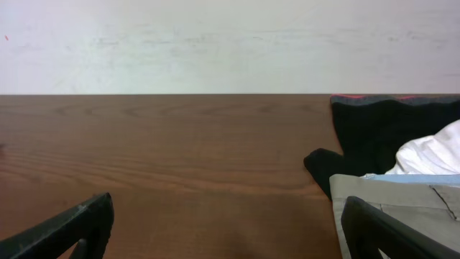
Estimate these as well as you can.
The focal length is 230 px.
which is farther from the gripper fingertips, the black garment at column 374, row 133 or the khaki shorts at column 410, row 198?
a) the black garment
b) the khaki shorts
a)

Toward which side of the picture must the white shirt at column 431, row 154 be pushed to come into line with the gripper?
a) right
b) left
b)

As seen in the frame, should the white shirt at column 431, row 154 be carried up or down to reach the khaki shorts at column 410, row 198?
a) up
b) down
b)

